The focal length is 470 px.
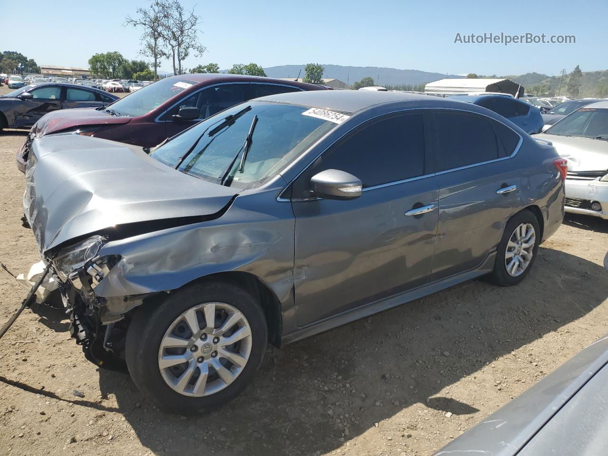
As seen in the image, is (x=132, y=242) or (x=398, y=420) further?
(x=398, y=420)

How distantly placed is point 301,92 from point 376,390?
2.38 meters

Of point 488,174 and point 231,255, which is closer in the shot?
point 231,255

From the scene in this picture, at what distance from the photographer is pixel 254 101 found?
3.86 m

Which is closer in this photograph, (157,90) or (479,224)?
(479,224)

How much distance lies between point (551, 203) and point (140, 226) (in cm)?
373

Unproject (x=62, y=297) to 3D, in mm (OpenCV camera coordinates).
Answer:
(-1399, 400, 2695)

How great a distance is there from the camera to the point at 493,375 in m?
3.11

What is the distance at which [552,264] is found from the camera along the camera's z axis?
196 inches

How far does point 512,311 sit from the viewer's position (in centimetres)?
396

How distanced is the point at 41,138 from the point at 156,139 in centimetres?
197

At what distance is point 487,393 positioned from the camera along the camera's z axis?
9.58 ft

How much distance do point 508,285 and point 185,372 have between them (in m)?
3.13

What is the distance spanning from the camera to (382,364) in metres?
3.17

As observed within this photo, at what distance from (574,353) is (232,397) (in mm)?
2512

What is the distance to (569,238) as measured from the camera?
19.4 ft

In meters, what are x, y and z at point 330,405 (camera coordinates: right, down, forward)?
(0.16, 1.05, 2.75)

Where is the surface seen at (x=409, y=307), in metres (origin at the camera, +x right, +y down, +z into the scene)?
(0.90, 0.67, 3.97)

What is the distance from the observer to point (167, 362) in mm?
2398

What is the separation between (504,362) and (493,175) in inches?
58.1

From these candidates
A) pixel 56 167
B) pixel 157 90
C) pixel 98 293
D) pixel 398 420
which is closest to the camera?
pixel 98 293

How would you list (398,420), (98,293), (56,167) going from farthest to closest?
(56,167) → (398,420) → (98,293)

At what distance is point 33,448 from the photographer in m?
2.33
